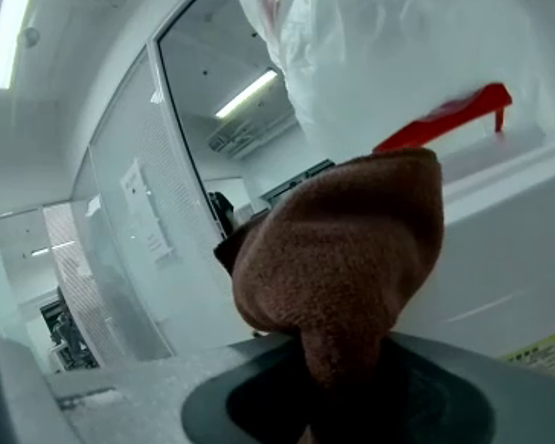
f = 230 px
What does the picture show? A brown cloth is held up by a dark gripper in a bright room with glass partitions, with a red object and a clear plastic bag behind it.
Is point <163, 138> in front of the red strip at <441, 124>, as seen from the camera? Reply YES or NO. NO
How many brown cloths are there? There is one brown cloth.
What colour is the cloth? Brown
